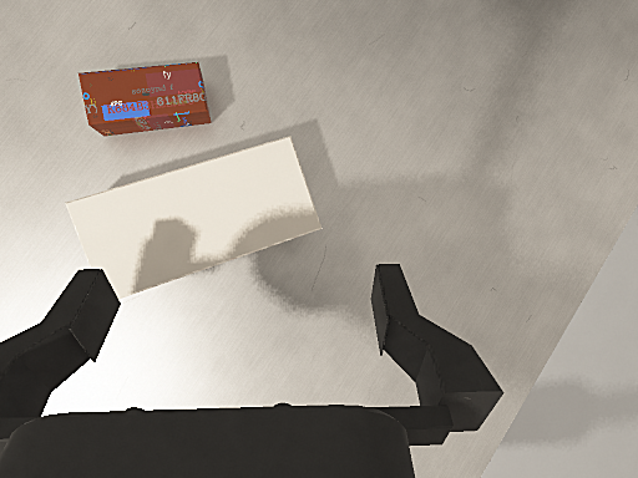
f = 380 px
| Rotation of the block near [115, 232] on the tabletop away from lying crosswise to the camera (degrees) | 19 |
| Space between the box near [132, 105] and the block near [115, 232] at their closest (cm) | 2.3 |
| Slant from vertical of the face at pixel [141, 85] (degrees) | 90 |
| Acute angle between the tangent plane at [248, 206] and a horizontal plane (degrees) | 0 |
